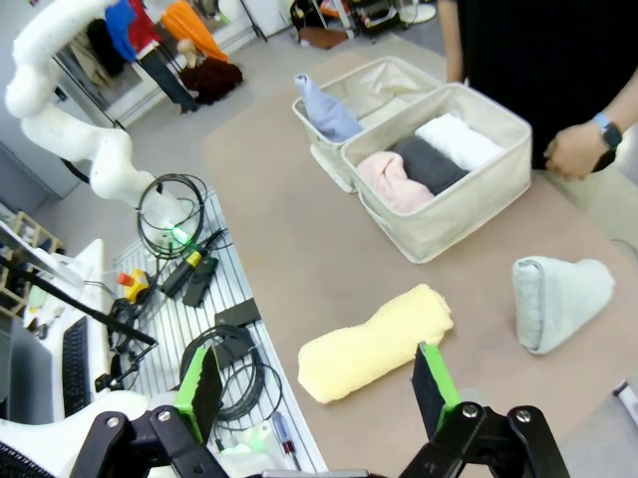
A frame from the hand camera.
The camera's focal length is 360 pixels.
Can you tell if the pink roll at [391, 179] is closer to the camera than the surface at [187, 139]? Reply YES or NO.
YES

Can you tell if the surface at [559, 429] is closer to the camera than the surface at [549, 205]? Reply YES or NO.
YES

Can you tell if the surface at [337, 260] is closer to the camera than the surface at [81, 248]? Reply YES or NO.
YES

